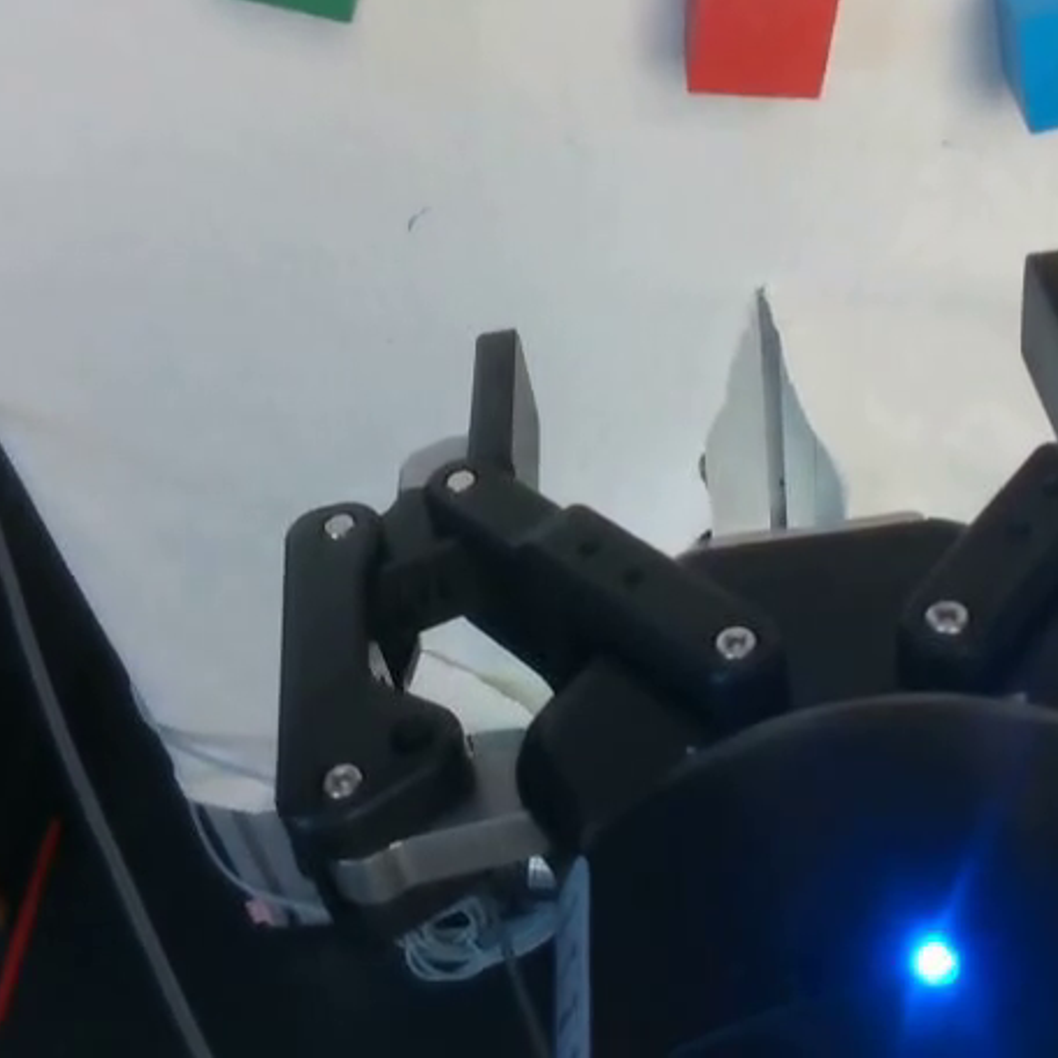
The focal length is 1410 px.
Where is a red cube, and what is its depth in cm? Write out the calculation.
Position in the image: (762, 12)
Edge pixels: (687, 20), (834, 20)
Apparent size = 834 - 687 = 147 px
Physical size ≈ 5.1 cm
Depth = focal length · physical size / apparent size = 1410 · 5.1 / 147 = 48.9 cm
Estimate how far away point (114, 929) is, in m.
1.093
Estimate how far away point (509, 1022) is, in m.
1.004
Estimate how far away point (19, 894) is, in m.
1.118
